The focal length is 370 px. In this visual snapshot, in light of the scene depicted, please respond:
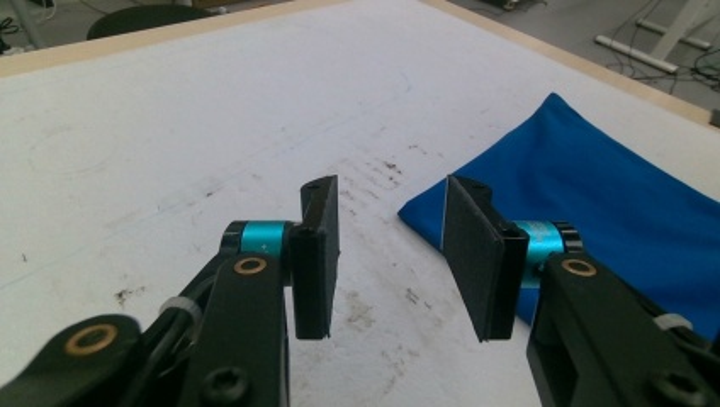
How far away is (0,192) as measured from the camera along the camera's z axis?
0.215 m

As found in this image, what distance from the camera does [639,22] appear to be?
261.3 centimetres

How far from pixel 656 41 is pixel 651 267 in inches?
118.35

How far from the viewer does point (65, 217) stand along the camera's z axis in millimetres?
208

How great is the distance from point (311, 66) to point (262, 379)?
351mm

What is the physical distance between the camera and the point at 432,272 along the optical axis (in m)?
0.211

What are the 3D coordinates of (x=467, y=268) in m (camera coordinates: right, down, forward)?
(0.028, 0.017, 0.094)

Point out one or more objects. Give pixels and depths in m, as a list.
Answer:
- cloth (595, 195): 0.264 m

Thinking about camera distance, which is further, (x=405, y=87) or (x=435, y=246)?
(x=405, y=87)

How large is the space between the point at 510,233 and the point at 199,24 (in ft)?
1.413

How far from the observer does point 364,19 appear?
460 millimetres

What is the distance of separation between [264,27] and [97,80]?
178mm

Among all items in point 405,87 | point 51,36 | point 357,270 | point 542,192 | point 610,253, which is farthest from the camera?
point 51,36

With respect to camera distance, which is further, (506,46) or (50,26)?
(50,26)

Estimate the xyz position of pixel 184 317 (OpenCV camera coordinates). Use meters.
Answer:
(-0.032, 0.021, 0.068)

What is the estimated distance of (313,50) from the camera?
38.5 centimetres

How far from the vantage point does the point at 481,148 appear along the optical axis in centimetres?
30.0

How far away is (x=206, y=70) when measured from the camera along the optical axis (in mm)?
333
